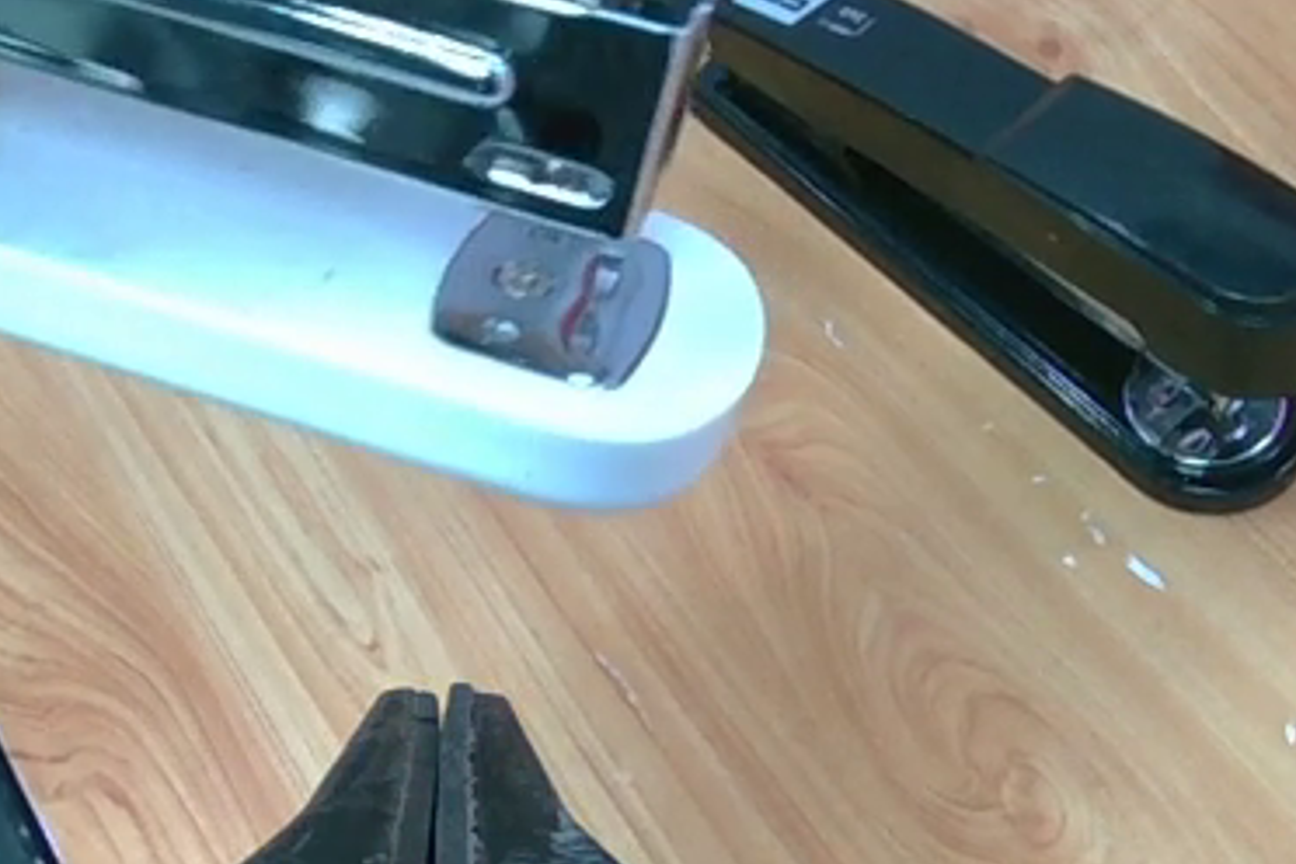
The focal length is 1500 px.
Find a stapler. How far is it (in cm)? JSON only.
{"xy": [1120, 259], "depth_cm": 25.1}
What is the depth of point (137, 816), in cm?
31.5
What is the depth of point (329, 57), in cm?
9.1
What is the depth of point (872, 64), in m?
0.290
